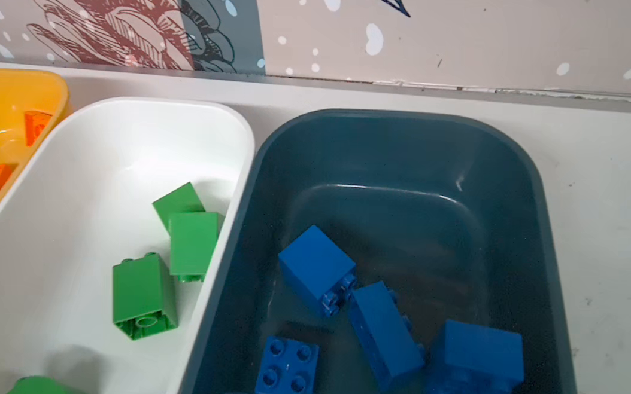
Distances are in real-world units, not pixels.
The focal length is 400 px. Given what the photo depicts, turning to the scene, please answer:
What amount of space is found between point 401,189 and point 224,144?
0.443ft

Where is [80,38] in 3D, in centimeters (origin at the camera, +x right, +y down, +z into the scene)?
(-28.3, -17.8, 46.0)

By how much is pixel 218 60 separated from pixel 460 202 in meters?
0.295

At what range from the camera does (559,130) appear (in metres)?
0.342

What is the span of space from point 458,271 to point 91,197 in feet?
0.932

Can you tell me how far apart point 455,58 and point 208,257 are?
0.933ft

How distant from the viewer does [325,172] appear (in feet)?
1.002

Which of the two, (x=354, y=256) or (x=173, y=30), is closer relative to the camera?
(x=354, y=256)

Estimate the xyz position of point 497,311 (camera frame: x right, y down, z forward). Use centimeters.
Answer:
(10.5, 6.3, 24.9)

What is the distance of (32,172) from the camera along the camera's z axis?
0.266 meters

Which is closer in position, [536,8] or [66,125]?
[66,125]

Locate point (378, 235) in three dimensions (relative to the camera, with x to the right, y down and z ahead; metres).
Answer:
(0.042, 0.026, 0.291)

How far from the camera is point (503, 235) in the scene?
25.8cm

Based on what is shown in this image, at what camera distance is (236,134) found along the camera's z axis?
28.6 cm

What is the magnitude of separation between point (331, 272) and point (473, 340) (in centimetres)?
8.4

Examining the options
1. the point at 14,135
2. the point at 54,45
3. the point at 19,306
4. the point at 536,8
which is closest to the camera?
the point at 19,306

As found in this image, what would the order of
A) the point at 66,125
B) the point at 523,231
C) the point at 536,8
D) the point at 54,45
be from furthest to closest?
the point at 54,45 → the point at 536,8 → the point at 66,125 → the point at 523,231

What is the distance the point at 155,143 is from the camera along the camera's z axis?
322mm

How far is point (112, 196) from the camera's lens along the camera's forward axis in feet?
1.063

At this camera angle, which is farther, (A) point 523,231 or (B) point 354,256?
(B) point 354,256

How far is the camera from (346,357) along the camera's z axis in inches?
9.63

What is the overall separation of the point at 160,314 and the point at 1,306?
0.108 m

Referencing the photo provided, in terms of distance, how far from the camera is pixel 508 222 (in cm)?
25.3
